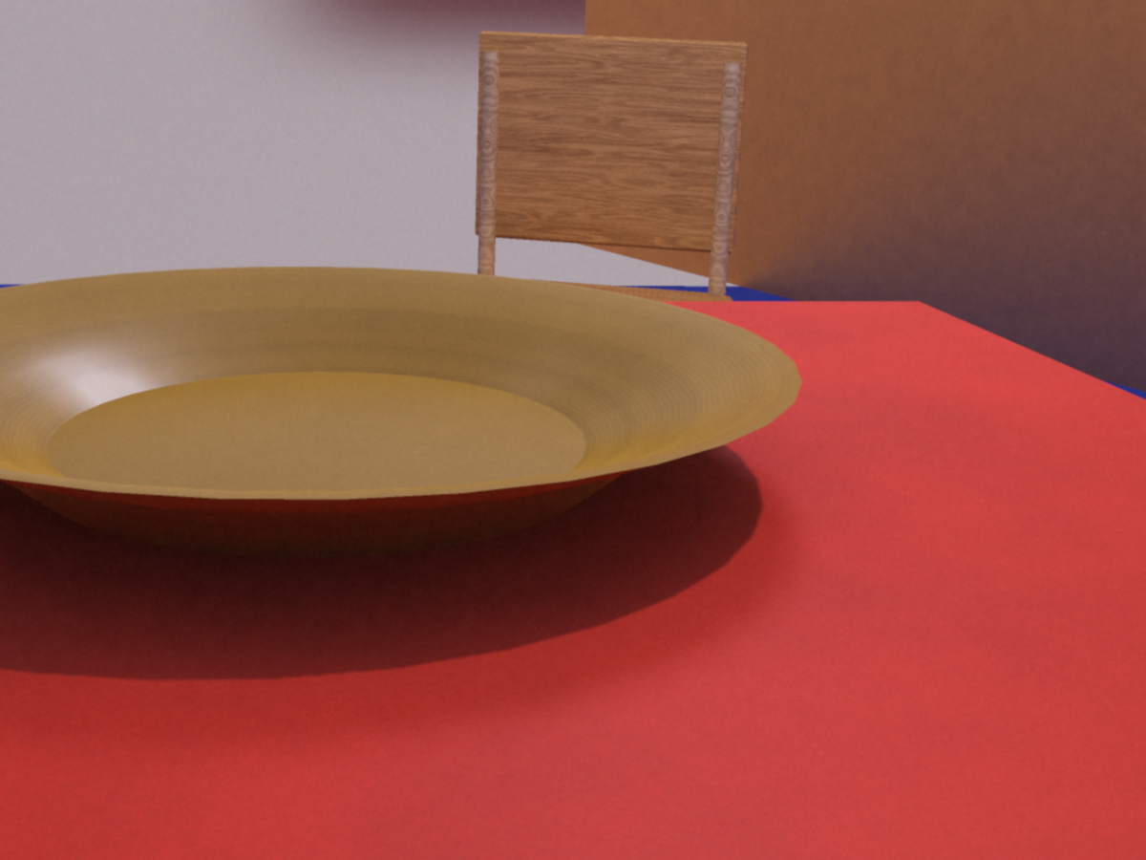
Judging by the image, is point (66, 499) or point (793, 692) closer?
point (793, 692)

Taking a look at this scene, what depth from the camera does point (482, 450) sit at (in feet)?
0.77

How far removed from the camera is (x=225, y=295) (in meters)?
0.30

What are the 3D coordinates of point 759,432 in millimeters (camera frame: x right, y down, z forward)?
(36, 0, 269)

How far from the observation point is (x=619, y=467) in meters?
0.18

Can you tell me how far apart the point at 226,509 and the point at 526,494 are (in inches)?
1.49

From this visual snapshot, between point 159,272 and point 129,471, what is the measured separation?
90 millimetres

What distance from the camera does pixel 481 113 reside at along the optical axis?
224.0 cm

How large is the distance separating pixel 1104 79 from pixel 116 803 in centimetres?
397.1

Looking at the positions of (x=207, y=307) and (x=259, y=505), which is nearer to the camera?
(x=259, y=505)

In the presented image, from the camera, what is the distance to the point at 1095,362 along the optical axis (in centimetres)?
383.4

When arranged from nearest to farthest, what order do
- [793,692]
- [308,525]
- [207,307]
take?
[793,692]
[308,525]
[207,307]

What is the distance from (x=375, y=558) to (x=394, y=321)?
108mm

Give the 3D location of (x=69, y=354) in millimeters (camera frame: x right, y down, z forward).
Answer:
(-94, -14, 262)

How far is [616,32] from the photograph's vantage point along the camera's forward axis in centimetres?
544.4

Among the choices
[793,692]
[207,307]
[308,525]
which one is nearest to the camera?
[793,692]

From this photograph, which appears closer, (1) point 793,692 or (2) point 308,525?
(1) point 793,692

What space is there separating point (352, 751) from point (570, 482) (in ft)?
0.15

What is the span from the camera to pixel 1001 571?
0.20 m

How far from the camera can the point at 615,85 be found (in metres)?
2.19

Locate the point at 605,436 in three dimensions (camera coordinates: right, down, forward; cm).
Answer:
(0.6, 0.1, 24.1)

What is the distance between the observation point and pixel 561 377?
10.72 inches
